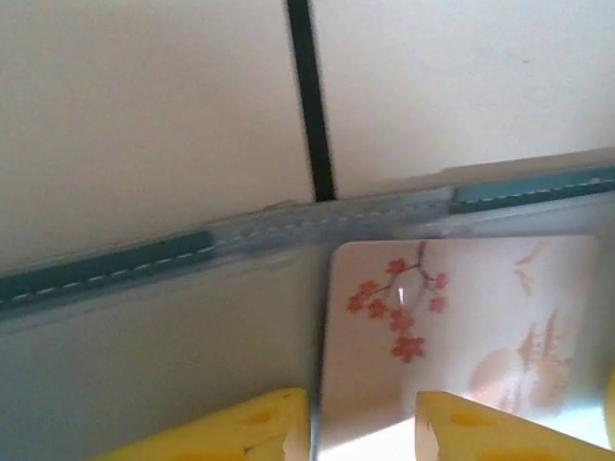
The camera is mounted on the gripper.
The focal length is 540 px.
**Question:** Could you tell me the side and height adjustment to line the gripper up with the card holder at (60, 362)? Measure in m. Count right and up as positive.
**Answer:** (-0.048, +0.015)

**Question:** What distance is the blossom-printed card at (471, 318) from the robot's fingertips? Measure in m.
**Answer:** 0.027

